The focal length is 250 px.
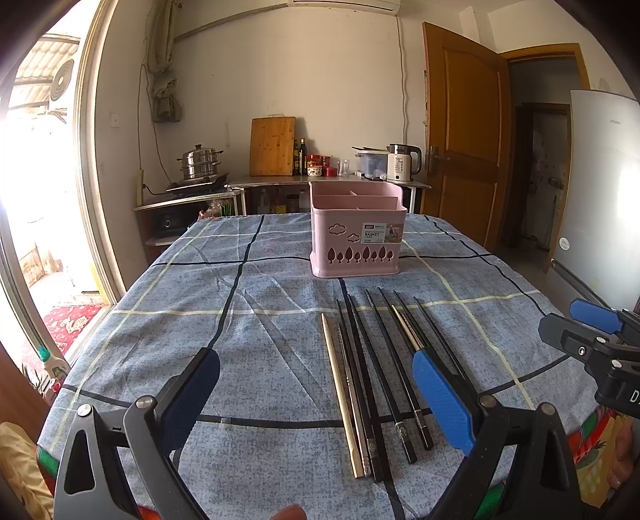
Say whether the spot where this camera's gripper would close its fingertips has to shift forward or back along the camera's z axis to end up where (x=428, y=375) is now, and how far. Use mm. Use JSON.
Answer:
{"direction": "back", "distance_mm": 45}

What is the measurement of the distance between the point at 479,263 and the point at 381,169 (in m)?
1.244

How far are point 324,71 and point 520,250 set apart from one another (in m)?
3.114

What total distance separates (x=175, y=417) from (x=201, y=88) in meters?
2.057

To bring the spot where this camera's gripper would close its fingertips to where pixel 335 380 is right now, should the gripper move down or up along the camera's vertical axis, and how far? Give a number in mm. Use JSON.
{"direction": "down", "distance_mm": 60}

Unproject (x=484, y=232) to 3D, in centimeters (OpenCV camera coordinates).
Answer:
(132.6, -37.6, 160.1)

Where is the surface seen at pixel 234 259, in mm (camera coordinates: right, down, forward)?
(-156, -40, 447)

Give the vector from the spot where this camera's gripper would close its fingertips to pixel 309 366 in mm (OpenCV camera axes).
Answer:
(-8, 51, 105)

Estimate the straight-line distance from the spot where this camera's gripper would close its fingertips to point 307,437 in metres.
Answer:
0.098

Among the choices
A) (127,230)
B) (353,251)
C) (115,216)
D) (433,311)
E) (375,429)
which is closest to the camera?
(375,429)

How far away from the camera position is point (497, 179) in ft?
4.512

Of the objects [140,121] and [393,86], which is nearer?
[140,121]

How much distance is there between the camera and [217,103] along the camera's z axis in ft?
4.399

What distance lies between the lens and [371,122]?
150.0 centimetres

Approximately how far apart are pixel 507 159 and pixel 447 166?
2.028 ft

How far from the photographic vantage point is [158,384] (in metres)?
0.198

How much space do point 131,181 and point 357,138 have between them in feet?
5.137

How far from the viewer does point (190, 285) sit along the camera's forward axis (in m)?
0.364

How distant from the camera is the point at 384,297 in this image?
33.7 centimetres

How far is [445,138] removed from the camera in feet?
4.087

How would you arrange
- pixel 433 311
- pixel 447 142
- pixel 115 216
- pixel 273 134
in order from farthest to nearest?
pixel 273 134
pixel 447 142
pixel 115 216
pixel 433 311

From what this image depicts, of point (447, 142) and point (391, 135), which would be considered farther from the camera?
point (391, 135)

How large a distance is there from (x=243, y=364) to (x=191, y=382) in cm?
16.7

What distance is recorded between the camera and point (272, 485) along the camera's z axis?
128 millimetres

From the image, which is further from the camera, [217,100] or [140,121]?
[217,100]

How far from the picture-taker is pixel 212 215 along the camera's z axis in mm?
1348

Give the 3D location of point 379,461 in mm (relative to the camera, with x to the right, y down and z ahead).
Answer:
(47, 138, 145)
